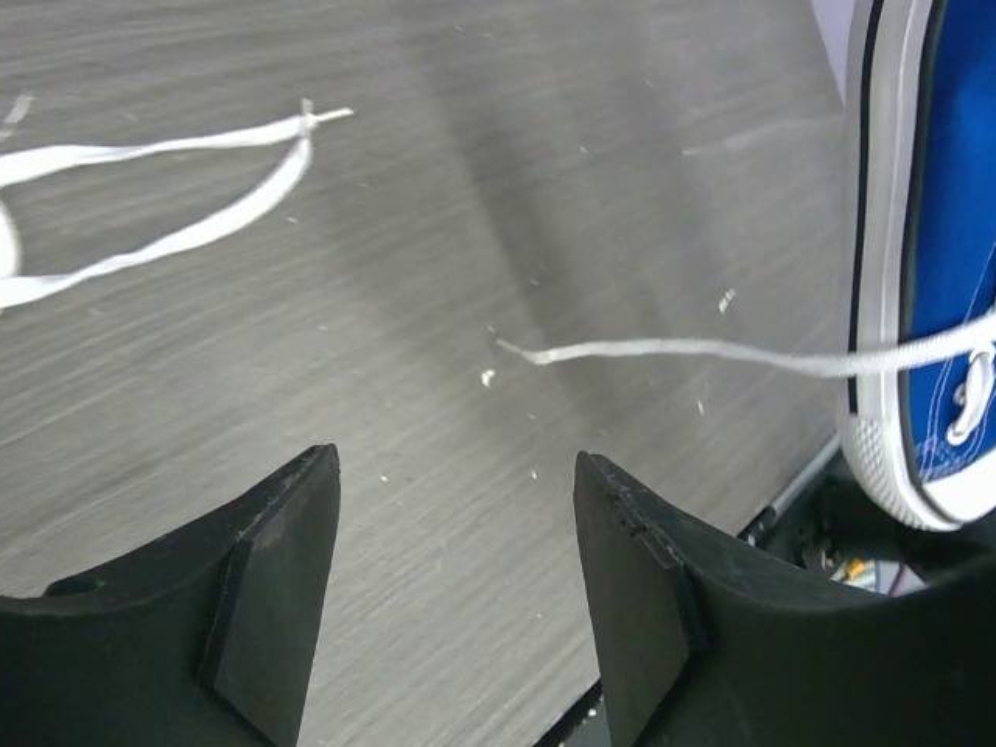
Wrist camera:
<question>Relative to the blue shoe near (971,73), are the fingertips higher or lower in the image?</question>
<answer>Lower.</answer>
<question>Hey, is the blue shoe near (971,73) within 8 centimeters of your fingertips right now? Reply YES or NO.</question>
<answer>NO.</answer>
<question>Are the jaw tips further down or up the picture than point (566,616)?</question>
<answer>Up.</answer>
